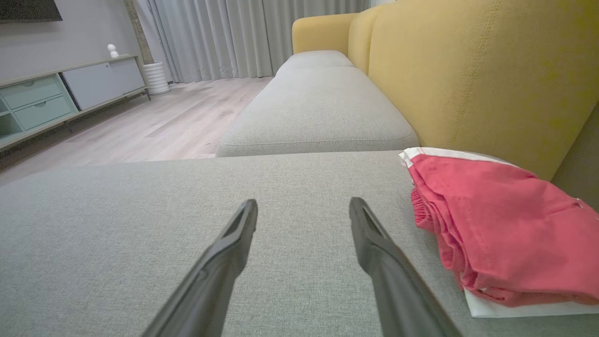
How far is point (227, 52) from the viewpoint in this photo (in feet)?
10.95

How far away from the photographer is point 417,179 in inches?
8.97

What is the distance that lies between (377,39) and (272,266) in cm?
133.0

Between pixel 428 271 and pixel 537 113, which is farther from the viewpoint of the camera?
pixel 537 113

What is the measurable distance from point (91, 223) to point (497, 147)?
29.76 inches

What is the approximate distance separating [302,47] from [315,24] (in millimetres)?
248

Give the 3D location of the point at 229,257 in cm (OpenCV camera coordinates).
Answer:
(-2.3, 2.3, 7.5)

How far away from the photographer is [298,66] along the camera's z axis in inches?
60.96

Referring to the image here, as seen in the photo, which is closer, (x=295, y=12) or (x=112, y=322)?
(x=112, y=322)

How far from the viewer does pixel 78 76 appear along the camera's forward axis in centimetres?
183.3

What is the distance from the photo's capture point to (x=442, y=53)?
52.0 centimetres

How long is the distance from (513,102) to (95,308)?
0.72 metres

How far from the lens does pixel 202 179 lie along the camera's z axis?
0.37 m

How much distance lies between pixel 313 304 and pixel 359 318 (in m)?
0.04

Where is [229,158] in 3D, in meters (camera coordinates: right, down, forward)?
(-0.144, -0.059, 0.469)

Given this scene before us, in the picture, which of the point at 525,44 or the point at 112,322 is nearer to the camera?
the point at 112,322

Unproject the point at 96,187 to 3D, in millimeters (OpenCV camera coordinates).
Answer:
(-350, 0, 387)

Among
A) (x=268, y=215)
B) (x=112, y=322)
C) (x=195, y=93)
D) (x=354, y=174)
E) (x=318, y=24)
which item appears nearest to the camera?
(x=112, y=322)

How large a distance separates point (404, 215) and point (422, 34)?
0.62m

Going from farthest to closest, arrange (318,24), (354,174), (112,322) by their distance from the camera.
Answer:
(318,24) → (354,174) → (112,322)

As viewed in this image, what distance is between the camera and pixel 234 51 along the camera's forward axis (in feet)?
10.85

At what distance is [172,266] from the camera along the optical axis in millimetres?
233

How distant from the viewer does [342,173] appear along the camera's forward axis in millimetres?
362
